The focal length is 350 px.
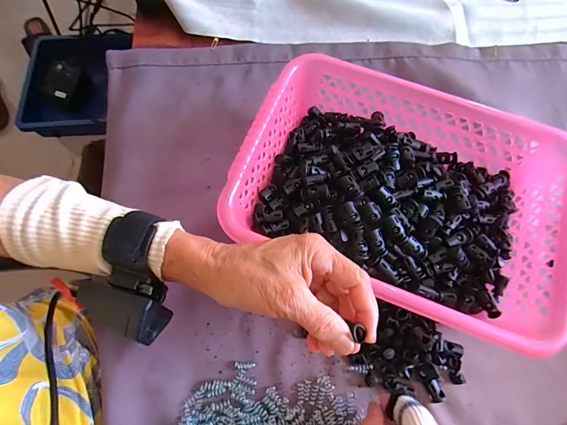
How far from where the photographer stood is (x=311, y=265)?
236 millimetres

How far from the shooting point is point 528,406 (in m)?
0.327

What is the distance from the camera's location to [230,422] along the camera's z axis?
31.2 cm

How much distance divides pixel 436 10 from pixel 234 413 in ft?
1.823

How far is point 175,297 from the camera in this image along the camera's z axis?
13.72 inches

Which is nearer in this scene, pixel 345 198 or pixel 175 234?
pixel 175 234

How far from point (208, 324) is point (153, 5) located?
0.428 m

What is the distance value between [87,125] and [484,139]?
2.414 feet

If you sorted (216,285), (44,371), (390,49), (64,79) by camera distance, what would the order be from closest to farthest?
(216,285) < (44,371) < (390,49) < (64,79)

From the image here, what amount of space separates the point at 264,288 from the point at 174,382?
0.569 ft

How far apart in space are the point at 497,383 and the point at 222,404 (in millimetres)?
260

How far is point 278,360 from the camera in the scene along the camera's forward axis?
33.4 centimetres

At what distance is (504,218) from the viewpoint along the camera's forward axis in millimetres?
365

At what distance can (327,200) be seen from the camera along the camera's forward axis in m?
0.342

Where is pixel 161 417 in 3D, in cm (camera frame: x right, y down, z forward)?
(-10.8, 18.2, 31.3)

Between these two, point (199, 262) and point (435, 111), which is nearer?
point (199, 262)

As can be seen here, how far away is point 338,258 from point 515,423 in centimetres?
25.3

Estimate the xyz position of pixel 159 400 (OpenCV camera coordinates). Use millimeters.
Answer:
(-111, 170, 318)

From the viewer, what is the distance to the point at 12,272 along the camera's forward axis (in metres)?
0.405

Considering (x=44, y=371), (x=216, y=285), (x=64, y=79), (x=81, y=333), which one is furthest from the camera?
(x=64, y=79)

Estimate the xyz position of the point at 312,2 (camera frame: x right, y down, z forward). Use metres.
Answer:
(0.040, -0.289, 0.477)

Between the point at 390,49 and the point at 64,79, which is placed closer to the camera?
the point at 390,49

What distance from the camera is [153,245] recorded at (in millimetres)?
249
